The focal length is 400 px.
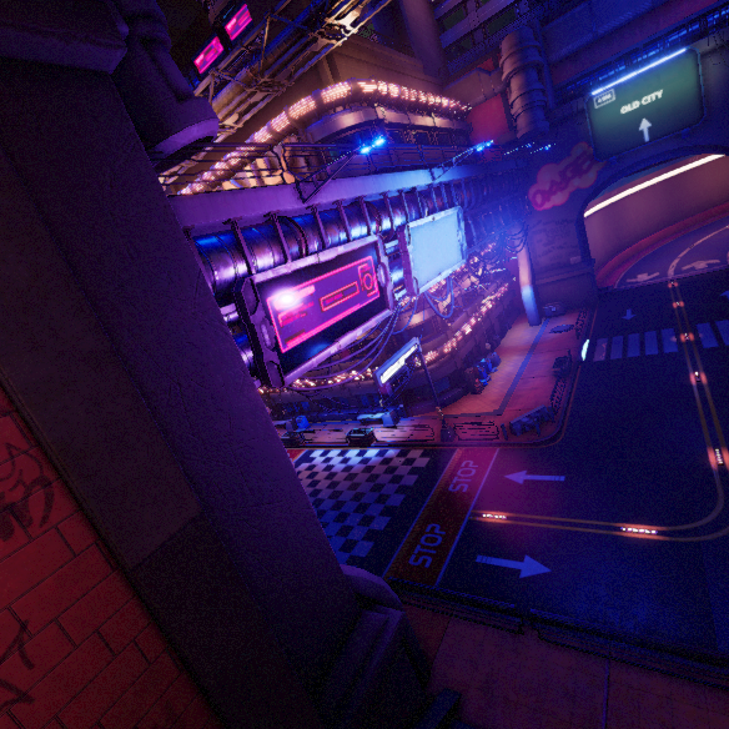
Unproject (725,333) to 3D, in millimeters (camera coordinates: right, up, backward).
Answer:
(24081, 2018, -26803)

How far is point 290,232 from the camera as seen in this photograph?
40.8ft

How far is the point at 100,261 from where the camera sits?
21.9 ft

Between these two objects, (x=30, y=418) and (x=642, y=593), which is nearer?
(x=30, y=418)

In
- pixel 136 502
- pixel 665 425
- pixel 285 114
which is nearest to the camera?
pixel 136 502

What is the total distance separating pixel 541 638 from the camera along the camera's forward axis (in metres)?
12.6

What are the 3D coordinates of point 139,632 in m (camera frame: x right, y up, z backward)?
(-3.20, -3.80, -5.61)

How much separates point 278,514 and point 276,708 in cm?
330

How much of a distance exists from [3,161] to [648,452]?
23.8 meters

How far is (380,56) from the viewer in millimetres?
32826

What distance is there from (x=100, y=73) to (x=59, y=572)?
811 cm

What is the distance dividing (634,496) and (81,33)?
22.1 meters

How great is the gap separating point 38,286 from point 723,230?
69166 millimetres

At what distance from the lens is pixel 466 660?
12917 mm

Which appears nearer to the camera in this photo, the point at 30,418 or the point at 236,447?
the point at 30,418

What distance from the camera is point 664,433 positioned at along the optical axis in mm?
19891

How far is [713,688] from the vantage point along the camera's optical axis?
10.2 meters

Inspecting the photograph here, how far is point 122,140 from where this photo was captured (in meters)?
7.25

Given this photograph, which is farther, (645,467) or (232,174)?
(232,174)

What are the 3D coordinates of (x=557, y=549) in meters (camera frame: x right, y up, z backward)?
(7.65, -7.37, -15.84)

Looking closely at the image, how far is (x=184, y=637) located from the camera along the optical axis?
578 cm

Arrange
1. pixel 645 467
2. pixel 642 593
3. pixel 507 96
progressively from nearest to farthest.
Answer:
pixel 642 593 < pixel 645 467 < pixel 507 96

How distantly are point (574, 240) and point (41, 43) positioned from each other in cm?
4335
